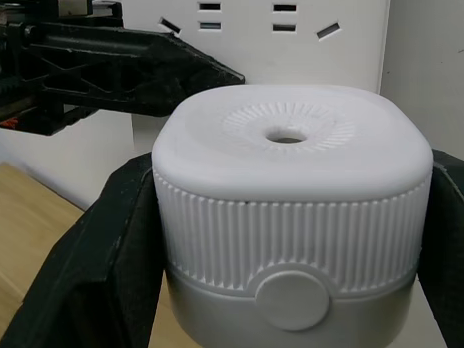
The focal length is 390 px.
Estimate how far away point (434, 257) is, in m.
0.078
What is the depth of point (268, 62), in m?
0.120
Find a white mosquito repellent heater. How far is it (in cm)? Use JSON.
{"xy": [289, 179], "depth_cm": 6.4}
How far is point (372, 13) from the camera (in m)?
0.111
